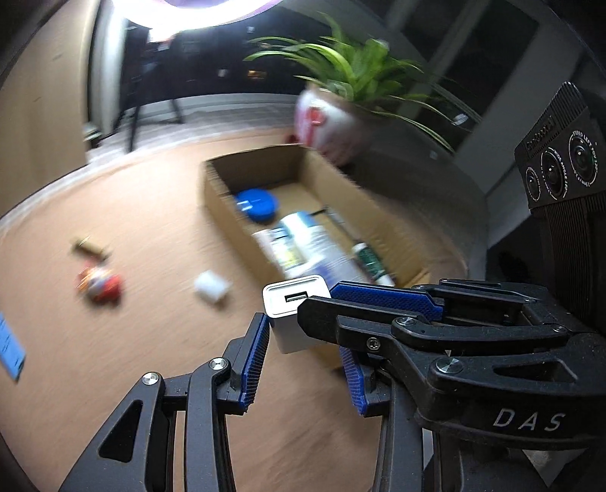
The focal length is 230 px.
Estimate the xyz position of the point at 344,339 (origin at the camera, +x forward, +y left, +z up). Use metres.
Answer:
(0.081, -0.015, -0.030)

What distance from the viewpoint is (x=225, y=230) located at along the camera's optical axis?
0.813 ft

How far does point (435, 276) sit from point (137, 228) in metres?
0.459

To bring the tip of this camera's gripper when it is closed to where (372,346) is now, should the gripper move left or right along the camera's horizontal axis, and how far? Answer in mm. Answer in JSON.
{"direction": "right", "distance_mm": 24}

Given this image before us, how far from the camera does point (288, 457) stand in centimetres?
14.8

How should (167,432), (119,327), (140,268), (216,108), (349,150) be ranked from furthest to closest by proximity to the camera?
1. (216,108)
2. (349,150)
3. (140,268)
4. (119,327)
5. (167,432)

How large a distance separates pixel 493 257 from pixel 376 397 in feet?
2.709

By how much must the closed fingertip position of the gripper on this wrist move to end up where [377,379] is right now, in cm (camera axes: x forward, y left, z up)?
(-6.1, -2.6, -0.7)

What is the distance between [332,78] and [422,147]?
909 millimetres

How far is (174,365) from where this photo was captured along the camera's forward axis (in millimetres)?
164

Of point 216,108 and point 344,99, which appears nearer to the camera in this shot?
point 344,99

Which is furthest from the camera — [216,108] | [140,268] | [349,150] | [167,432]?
[216,108]

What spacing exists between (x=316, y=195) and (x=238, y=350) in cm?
29.5

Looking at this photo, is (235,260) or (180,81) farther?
(180,81)

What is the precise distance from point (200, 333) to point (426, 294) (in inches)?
7.26

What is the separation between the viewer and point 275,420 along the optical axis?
16.7cm

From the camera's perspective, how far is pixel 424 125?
4.087ft

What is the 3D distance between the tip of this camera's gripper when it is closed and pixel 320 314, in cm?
3.7

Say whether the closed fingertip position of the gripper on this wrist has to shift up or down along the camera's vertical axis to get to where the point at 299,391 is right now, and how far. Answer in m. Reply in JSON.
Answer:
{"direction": "down", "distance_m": 0.089}

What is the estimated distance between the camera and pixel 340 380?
0.209m

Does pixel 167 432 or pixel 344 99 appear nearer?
pixel 167 432

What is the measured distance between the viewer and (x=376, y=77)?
0.269 meters

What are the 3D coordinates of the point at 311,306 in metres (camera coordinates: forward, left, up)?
(0.097, -0.003, -0.021)

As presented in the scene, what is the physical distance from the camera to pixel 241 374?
7.2cm

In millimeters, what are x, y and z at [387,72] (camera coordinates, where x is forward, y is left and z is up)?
(254, -128, 282)

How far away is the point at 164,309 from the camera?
18.8cm

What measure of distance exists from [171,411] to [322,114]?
386mm
